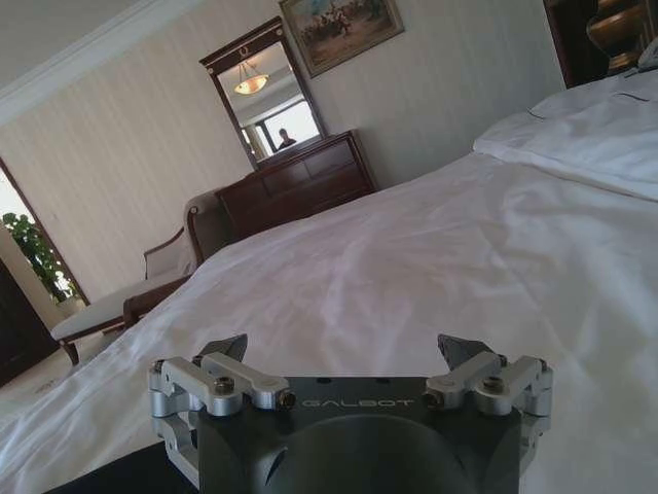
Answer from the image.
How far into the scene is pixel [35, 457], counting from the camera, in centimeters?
51.9
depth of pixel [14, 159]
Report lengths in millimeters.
3869
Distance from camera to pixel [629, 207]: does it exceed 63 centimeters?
no
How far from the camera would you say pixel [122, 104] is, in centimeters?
354.5
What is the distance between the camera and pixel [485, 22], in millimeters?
2926
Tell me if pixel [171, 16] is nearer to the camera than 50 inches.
no
